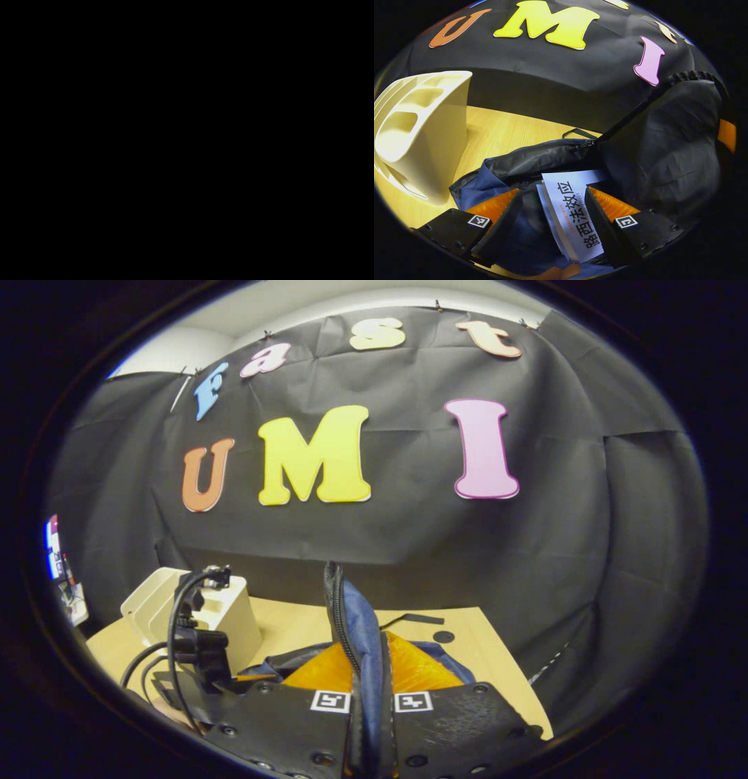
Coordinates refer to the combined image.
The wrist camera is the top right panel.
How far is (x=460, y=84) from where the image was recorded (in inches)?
5.03

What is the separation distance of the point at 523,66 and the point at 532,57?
5.0cm

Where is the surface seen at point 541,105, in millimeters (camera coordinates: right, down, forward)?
(-72, -147, 448)

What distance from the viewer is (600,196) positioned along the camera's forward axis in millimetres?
121

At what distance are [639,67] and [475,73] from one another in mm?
628

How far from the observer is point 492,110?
41.6 centimetres

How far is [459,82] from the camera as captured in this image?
12.8cm

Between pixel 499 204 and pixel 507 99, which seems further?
pixel 507 99

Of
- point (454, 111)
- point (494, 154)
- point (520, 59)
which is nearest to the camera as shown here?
point (454, 111)

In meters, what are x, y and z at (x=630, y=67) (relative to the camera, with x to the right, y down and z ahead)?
(0.279, -0.325, 0.346)

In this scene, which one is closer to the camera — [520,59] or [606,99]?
[520,59]

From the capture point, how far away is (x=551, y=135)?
1.362 feet

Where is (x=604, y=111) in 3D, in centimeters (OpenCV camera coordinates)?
(18.3, -13.6, 49.0)

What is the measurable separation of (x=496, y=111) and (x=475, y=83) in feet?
0.520

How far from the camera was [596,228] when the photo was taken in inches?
3.36

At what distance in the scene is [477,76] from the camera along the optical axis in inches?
12.19

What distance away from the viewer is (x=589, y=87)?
41.1 cm

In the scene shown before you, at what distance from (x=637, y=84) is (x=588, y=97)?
234 mm

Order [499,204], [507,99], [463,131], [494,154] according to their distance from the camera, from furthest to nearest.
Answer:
1. [507,99]
2. [494,154]
3. [463,131]
4. [499,204]

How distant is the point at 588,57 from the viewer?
34.7cm

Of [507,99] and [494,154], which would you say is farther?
[507,99]

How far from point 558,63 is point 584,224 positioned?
48.4 centimetres

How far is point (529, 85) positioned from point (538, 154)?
31.6cm
